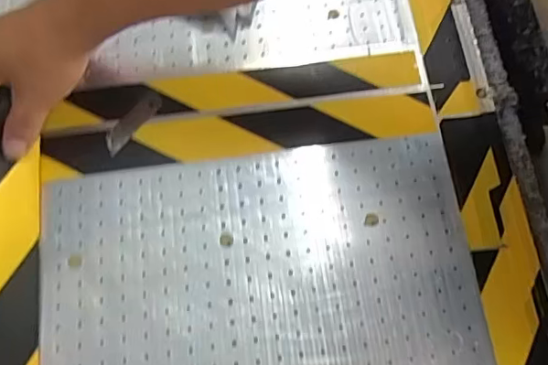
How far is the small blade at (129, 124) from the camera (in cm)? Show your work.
Edges: (157, 96), (107, 148)
Actual size ≈ 6.3 cm
Apparent size = √((157 − 107)² + (148 − 96)²) = 72 px
Focal length ≈ 520 px
Depth = focal length × actual size / apparent size = 520 × 6.3 / 72 = 45.5 cm
